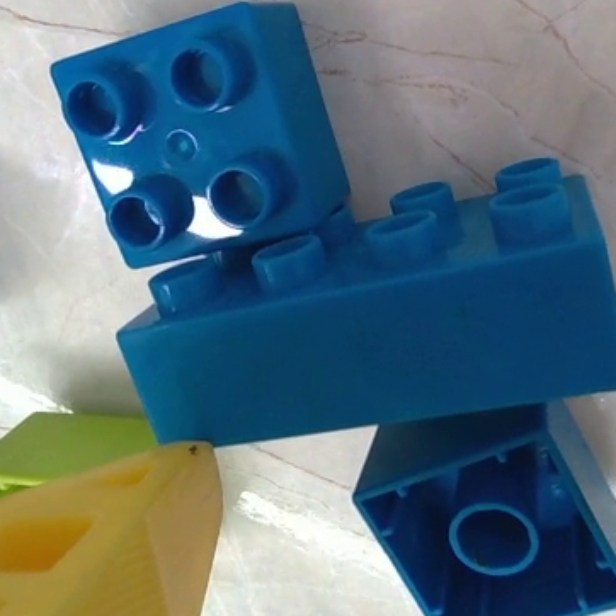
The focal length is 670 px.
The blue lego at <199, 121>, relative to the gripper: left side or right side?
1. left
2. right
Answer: 1
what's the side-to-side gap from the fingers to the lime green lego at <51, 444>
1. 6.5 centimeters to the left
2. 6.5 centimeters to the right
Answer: 1
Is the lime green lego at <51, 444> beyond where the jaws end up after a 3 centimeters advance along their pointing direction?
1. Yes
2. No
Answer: 2
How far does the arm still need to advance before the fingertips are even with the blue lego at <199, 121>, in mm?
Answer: 18 millimeters
